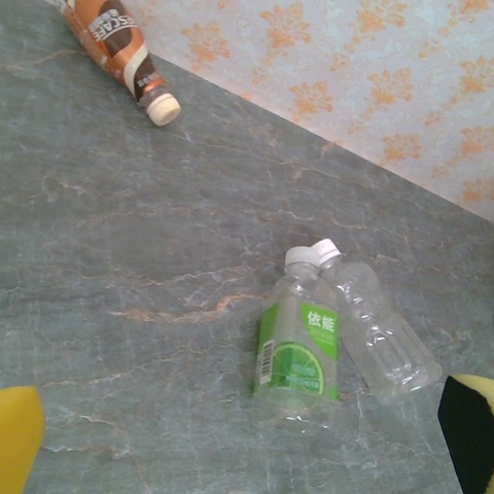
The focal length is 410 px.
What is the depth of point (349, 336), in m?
0.368
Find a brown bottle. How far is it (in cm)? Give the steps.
Position in the image: (116, 41)
Endpoints: (103, 69), (144, 41)
Apparent span = sqrt((144 - 103)^2 + (69 - 41)^2) = 50 px
Physical span ≈ 5.0 cm
Distance = focal length * physical span / apparent span = 410 * 5.0 / 50 = 41.0 cm
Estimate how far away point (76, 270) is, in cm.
32.7
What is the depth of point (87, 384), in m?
0.294
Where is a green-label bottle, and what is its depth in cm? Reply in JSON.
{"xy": [300, 348], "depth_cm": 31.5}
